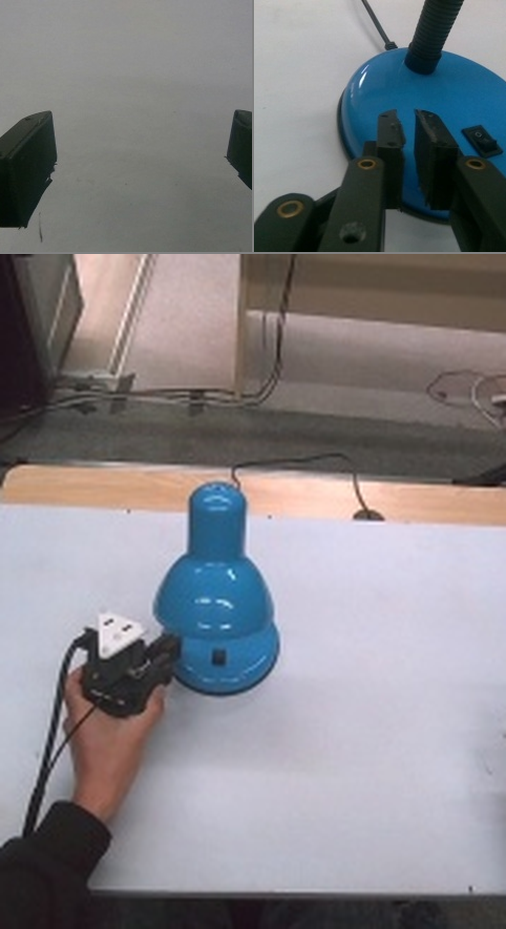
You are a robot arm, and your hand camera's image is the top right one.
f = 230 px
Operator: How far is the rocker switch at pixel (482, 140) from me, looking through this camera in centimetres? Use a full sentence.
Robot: The rocker switch at pixel (482, 140) appears at a camera distance of 12.6 cm.
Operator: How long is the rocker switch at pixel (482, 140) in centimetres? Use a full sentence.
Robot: Lengthwise, the rocker switch at pixel (482, 140) comes in at around 1.9 cm.
